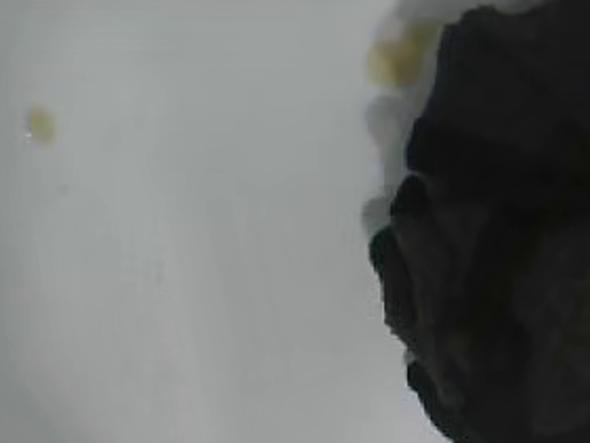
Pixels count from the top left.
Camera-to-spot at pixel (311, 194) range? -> ~22.2 cm
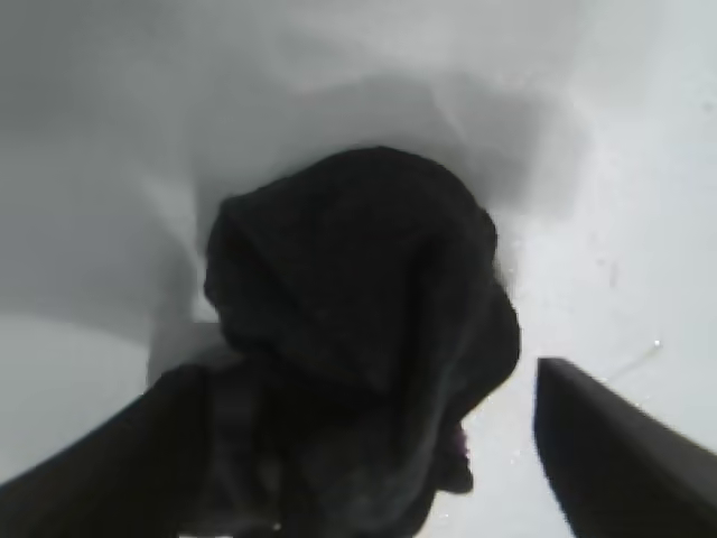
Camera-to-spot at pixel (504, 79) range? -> ~14.4 cm
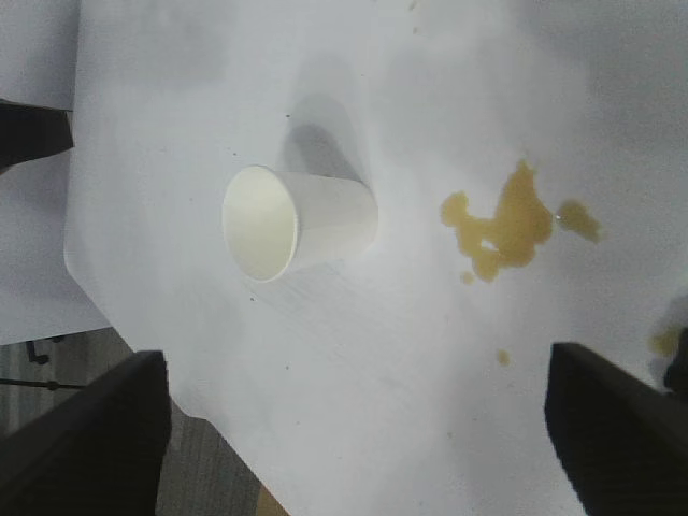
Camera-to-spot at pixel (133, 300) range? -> ~65.7 cm
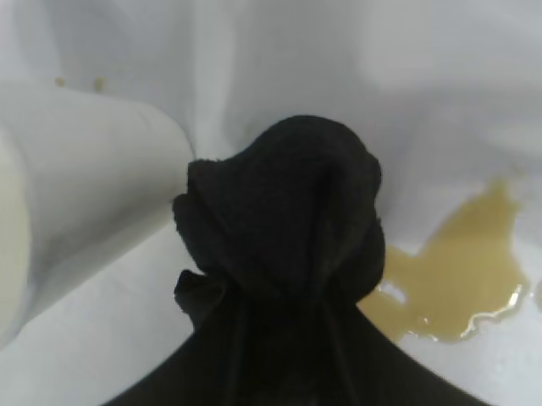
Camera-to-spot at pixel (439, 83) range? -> ~13.5 cm
